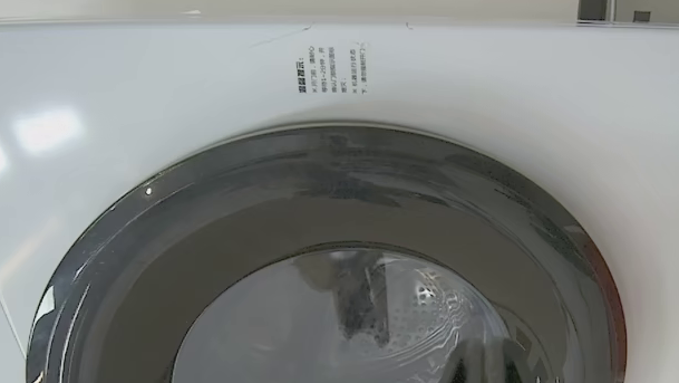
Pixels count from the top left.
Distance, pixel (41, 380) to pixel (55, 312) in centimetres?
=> 5.4
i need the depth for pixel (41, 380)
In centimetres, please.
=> 42.1
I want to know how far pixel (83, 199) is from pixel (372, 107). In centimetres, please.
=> 19.8
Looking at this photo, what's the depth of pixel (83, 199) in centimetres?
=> 42.0
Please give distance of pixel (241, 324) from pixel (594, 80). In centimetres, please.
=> 33.4
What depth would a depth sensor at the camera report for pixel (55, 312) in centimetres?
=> 41.0
